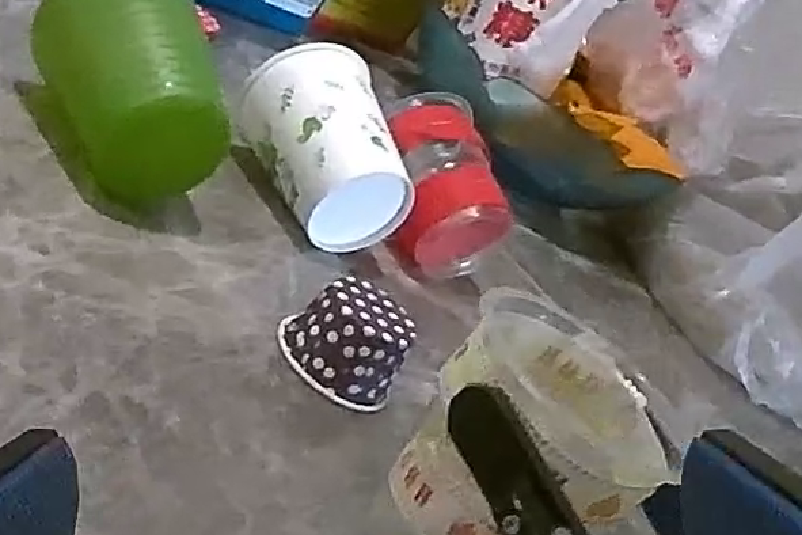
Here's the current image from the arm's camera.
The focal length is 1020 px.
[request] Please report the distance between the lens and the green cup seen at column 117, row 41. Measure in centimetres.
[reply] 37.5
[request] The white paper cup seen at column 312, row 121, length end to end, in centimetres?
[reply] 9.8
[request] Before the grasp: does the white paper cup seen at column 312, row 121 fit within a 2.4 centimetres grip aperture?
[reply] no
